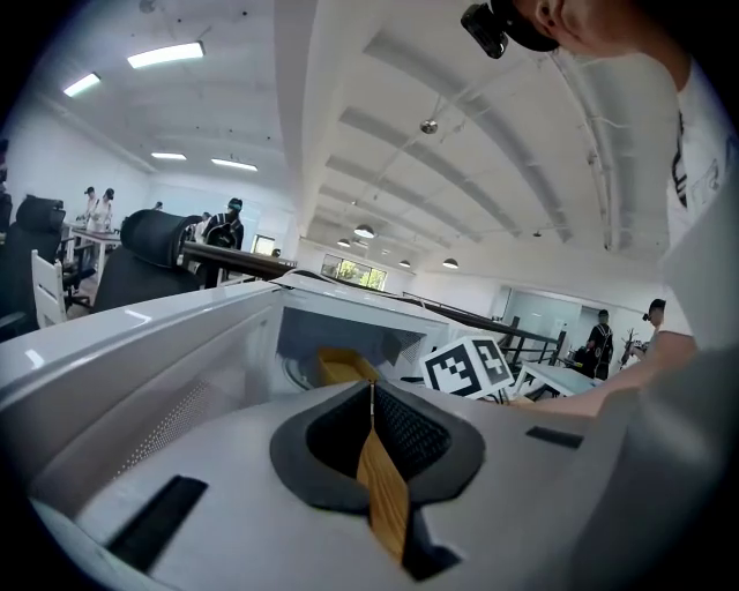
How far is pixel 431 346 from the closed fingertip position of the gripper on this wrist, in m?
0.284

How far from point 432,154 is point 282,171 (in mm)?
3700

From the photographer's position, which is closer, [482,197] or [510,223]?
[482,197]

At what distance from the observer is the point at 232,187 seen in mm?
3574

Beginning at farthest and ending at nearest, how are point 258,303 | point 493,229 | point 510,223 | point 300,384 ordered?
point 493,229, point 510,223, point 300,384, point 258,303

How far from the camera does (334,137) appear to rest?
2.846 metres

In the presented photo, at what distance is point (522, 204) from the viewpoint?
9.902 feet

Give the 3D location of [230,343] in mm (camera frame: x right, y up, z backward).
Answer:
(-119, -40, -122)

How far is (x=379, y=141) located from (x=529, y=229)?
450.7 centimetres

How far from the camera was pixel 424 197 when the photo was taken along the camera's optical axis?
4402mm

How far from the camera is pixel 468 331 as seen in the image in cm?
34.4

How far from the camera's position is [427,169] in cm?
323.7

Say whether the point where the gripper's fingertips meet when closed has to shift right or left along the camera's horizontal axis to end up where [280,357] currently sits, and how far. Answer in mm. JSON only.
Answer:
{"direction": "left", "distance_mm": 231}

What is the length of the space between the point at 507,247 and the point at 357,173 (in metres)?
5.118

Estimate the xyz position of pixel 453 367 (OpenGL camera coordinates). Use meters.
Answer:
(0.087, -0.077, -0.168)

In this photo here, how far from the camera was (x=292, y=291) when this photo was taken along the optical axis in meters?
0.251

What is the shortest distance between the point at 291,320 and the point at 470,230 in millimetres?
6352

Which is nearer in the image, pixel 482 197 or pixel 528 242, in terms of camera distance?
pixel 482 197

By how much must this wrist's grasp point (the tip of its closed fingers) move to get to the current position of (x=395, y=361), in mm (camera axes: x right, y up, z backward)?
(55, -120, -327)

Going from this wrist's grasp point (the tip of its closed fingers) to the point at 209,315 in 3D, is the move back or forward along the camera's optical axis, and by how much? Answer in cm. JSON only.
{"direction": "back", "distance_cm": 2.5}

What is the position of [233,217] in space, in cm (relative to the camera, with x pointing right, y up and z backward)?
(-139.6, 79.7, -142.3)

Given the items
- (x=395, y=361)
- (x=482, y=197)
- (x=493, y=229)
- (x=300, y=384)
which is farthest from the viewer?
(x=493, y=229)

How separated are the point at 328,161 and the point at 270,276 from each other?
14.418 feet

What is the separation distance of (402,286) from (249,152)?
20.596ft

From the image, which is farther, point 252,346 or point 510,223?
point 510,223

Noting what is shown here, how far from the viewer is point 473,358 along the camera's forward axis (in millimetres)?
158

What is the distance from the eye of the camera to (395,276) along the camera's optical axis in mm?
6586
